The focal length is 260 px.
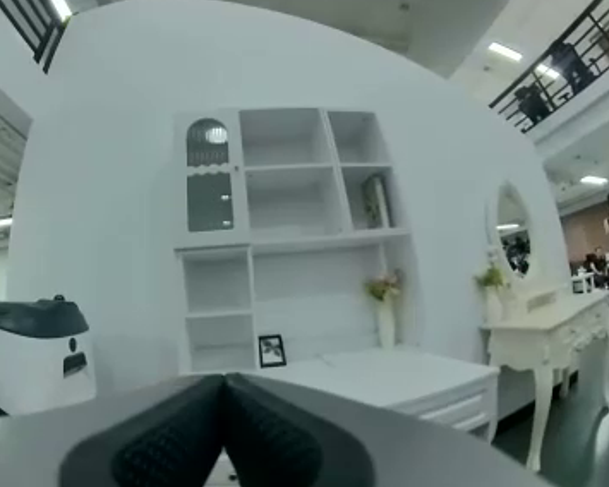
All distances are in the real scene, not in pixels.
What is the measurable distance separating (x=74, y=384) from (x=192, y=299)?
0.606 m

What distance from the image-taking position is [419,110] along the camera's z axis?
5.611ft

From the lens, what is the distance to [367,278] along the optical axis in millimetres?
1329

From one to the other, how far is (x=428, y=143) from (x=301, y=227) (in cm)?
106.2

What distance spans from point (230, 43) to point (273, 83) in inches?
19.35

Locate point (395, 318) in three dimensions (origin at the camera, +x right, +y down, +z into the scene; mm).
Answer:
(443, 350, 1254)

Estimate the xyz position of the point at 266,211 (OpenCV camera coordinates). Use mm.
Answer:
(-180, -156, 1259)

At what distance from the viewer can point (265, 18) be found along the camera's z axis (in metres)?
1.643

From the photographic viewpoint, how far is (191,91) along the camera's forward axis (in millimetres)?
1336

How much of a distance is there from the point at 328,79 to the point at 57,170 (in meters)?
1.806

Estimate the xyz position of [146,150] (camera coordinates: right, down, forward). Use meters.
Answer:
(-0.837, -0.532, 1.192)

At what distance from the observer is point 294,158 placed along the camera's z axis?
137.1 centimetres

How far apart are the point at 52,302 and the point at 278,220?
1030mm

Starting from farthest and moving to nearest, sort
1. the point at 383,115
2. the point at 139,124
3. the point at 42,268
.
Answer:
the point at 383,115, the point at 139,124, the point at 42,268

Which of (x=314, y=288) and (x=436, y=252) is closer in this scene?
(x=314, y=288)

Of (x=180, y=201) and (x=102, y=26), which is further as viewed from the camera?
(x=102, y=26)

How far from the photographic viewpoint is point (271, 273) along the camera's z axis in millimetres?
1210

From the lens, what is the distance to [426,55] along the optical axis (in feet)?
15.748

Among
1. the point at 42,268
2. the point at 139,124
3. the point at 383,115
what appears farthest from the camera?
the point at 383,115

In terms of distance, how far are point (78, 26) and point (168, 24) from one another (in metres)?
0.935

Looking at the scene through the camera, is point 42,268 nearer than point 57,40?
Yes

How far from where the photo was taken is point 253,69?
147.5cm

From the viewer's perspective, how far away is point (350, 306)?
1276 millimetres
